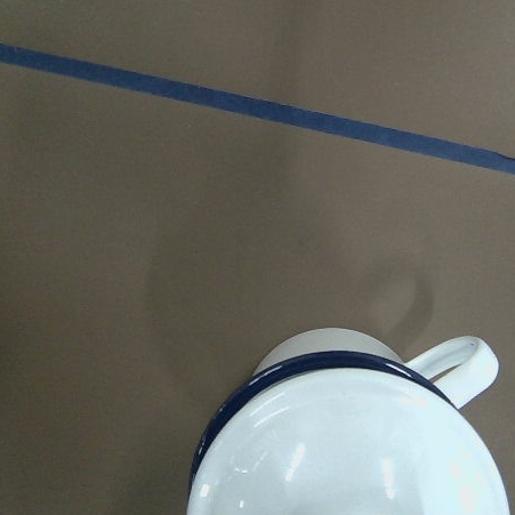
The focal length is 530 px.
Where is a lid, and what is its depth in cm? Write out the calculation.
Pixel: (332, 447)
Endpoints: (206, 452), (488, 452)
Apparent size = 488 − 206 = 282 px
Actual size ≈ 8.8 cm
Distance = focal length × actual size / apparent size = 530 × 8.8 / 282 = 16.5 cm
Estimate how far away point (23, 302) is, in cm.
29.1
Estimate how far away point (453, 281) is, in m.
0.287
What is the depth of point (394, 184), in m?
0.285
